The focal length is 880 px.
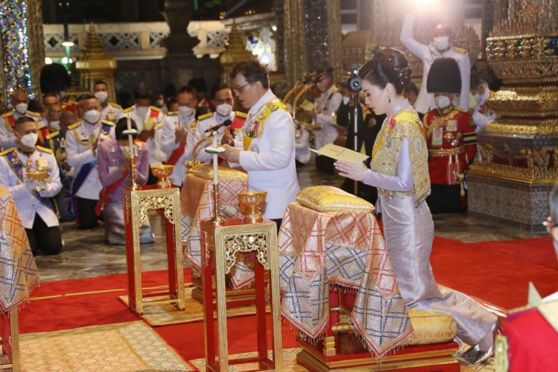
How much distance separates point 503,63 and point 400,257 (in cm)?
482

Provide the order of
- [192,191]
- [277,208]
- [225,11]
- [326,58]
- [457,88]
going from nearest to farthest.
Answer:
[277,208] → [192,191] → [457,88] → [326,58] → [225,11]

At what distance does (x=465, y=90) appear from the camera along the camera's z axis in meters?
10.1

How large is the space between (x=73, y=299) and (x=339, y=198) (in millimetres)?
3067

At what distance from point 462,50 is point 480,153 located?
1.70 metres

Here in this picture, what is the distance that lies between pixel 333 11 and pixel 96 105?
628 cm

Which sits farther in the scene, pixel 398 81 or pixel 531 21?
pixel 531 21

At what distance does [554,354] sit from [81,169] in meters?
8.25

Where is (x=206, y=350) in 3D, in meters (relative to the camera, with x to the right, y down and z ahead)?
(-0.37, 0.84, 4.47)

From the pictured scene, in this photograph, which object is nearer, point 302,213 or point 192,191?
point 302,213

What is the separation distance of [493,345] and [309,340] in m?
0.97

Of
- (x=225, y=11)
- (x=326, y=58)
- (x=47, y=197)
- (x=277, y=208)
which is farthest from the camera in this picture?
(x=225, y=11)

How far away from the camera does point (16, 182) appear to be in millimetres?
7883

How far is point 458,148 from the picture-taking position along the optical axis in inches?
374

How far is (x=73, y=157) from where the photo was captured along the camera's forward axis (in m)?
9.53

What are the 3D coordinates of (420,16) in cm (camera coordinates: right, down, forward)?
(203, -243, 1258)

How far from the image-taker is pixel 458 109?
951 cm

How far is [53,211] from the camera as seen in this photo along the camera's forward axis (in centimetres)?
838

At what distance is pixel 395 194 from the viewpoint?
14.4 feet

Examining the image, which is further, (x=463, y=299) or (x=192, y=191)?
(x=192, y=191)

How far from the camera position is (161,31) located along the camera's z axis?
67.4 ft

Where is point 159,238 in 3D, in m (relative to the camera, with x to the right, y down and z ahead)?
(-1.22, 0.54, 8.91)

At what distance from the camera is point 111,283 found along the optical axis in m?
7.07
